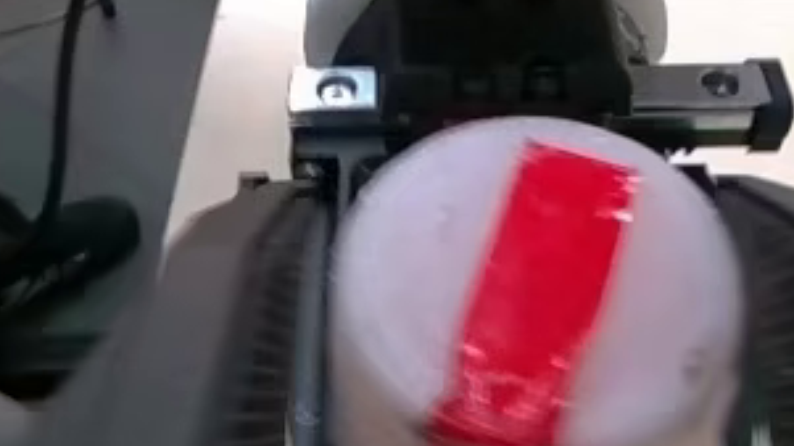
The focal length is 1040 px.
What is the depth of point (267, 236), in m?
0.08
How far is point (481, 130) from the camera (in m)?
0.10
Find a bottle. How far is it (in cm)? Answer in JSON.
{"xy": [536, 312], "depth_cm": 8.3}
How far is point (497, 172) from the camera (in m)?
0.09
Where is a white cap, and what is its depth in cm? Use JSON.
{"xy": [652, 381], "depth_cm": 8.0}
